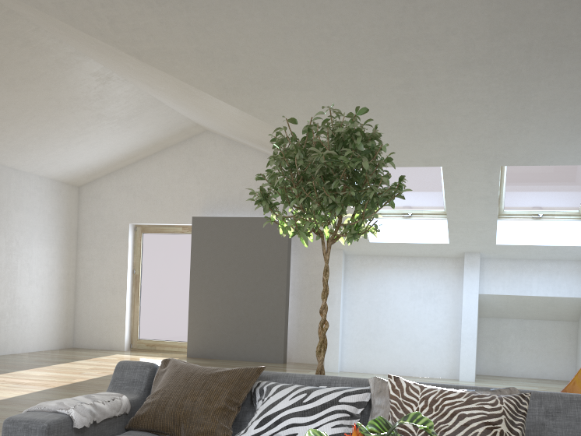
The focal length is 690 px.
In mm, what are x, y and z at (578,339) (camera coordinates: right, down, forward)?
(4022, 1694, 9473)

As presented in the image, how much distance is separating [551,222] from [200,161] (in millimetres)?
5606

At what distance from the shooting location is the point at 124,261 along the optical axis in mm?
11701

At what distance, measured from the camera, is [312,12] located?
5779 mm

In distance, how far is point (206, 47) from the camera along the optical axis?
6.35 meters

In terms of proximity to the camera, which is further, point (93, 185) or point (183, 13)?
point (93, 185)

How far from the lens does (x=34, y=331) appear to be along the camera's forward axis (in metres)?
10.8

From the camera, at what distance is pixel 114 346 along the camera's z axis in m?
11.6

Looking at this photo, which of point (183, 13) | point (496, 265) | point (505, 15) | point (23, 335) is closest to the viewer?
point (505, 15)

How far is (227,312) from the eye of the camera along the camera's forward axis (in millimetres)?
10745

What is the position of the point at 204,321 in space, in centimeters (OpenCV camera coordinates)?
(-136, 164, 1084)

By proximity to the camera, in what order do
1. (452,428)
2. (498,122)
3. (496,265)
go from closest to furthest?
(452,428), (498,122), (496,265)

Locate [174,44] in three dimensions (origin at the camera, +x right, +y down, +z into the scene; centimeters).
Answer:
(-102, -152, 638)

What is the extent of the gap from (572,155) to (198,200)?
20.4 ft

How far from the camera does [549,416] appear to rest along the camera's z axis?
2743mm

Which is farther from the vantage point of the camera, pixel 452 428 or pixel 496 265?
pixel 496 265

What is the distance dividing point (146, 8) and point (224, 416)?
415 cm

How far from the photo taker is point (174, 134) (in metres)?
11.2

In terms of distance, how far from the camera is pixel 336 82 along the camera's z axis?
6.50m

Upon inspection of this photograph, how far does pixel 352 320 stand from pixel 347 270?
708 mm

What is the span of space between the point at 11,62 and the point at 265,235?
4373 mm

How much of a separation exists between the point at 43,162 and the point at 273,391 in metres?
8.65

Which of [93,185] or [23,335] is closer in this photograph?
[23,335]
